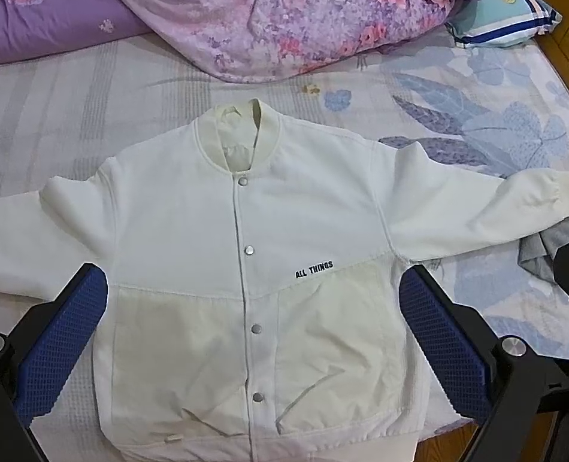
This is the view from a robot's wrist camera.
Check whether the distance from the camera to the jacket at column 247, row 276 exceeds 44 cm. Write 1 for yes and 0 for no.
1
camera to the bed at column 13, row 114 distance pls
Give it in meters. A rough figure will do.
0.63 m.
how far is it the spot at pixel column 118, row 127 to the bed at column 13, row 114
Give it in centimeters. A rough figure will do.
28 cm.
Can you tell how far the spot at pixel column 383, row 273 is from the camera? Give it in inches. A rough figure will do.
24 in.
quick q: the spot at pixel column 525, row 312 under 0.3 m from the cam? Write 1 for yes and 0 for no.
0
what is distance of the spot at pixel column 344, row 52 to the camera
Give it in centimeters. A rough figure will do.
72 cm.
